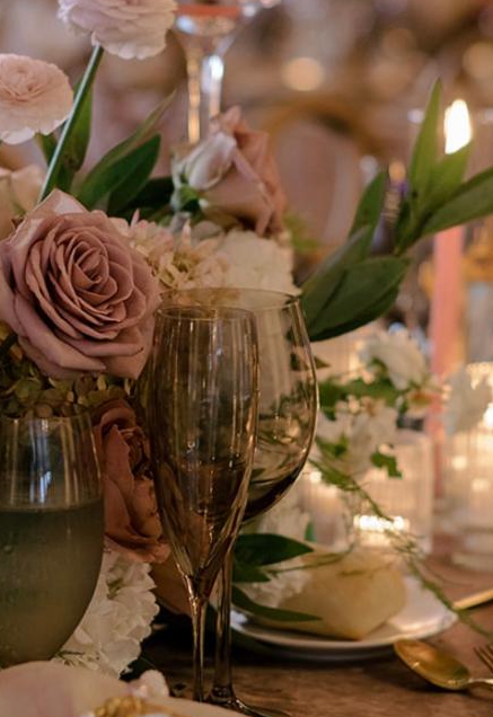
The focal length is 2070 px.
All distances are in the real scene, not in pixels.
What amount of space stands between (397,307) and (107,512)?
27.6 inches

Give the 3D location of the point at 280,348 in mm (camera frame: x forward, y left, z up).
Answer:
(1049, -17, 5)

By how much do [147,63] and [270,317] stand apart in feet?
13.9

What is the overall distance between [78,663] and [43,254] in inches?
8.2

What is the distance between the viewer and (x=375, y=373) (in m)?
1.27

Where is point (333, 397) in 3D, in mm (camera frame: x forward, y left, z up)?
(1237, -52, -23)

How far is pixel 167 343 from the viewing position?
0.99 m

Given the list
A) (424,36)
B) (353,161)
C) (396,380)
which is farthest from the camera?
(424,36)

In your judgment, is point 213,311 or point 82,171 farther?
point 82,171

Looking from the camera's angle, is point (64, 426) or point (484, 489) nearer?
point (64, 426)

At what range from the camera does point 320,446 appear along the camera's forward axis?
1230 mm

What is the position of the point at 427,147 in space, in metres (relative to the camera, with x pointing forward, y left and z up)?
(1.28, -0.11, 0.13)

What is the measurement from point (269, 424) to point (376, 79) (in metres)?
4.02

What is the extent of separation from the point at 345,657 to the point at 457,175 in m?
0.30

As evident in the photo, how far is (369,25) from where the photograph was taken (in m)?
5.33

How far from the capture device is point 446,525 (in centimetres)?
148

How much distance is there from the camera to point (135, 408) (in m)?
1.05

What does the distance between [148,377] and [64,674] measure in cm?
17

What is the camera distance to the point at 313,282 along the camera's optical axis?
124 cm

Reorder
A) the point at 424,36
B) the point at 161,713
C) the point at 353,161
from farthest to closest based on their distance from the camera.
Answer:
1. the point at 424,36
2. the point at 353,161
3. the point at 161,713

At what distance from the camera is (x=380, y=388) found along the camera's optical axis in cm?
125

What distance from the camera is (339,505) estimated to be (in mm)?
1262

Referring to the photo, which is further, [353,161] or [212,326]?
[353,161]
